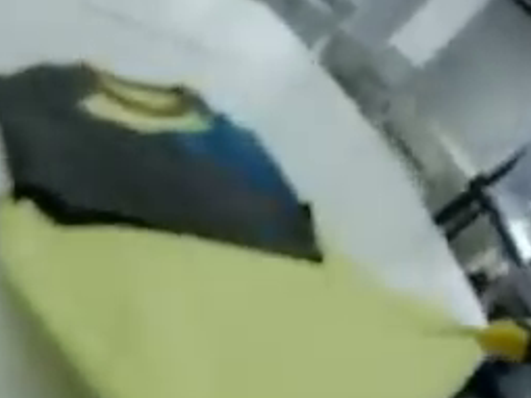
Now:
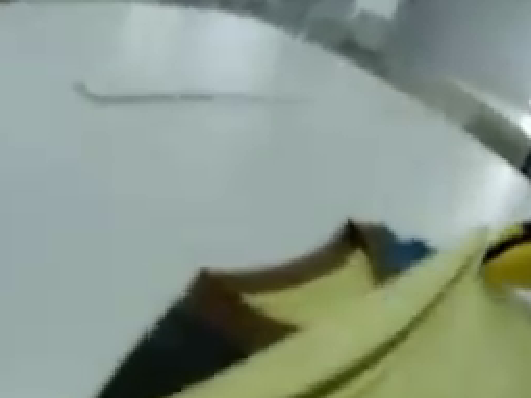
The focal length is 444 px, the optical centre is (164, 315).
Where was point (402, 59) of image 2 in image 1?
[413, 104]
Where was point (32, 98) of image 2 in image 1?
out of view
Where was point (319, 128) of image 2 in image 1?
[231, 77]
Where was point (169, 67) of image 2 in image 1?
[155, 11]
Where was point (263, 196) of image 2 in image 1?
[154, 83]
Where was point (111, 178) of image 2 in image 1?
[77, 46]
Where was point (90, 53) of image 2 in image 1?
out of view
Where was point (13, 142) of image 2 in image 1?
[37, 14]
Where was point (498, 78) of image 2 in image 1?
[496, 158]
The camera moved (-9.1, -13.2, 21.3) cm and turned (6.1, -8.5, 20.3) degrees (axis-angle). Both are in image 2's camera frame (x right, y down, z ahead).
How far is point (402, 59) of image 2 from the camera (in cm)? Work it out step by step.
In image 1: (413, 104)
Lens distortion: too large to triangulate
Estimated depth ≈ 386.7 cm
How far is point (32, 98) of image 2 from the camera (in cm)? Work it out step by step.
In image 1: out of view, so can't triangulate
Estimated depth ≈ 32.9 cm
